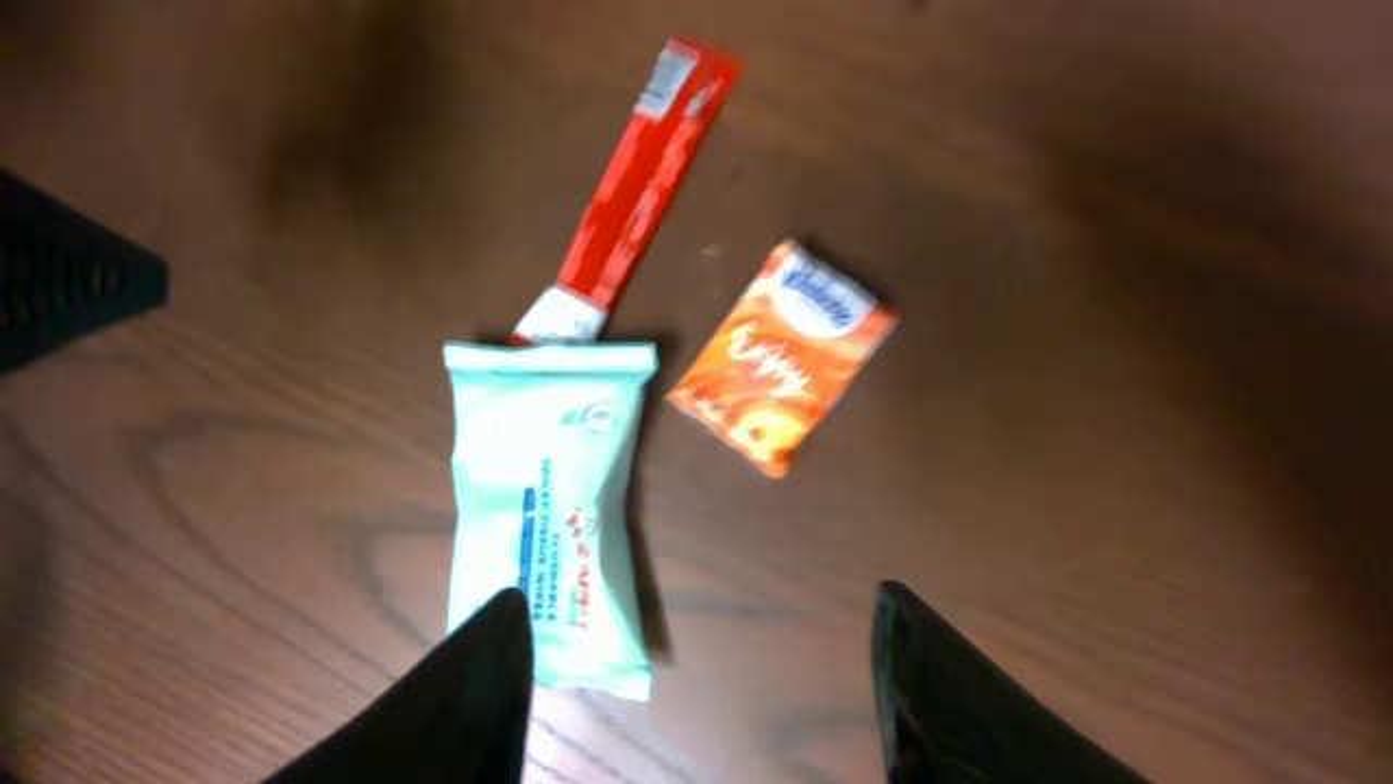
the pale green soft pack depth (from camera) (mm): 263
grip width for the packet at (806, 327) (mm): 49
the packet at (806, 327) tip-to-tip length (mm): 72
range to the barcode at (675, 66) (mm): 297
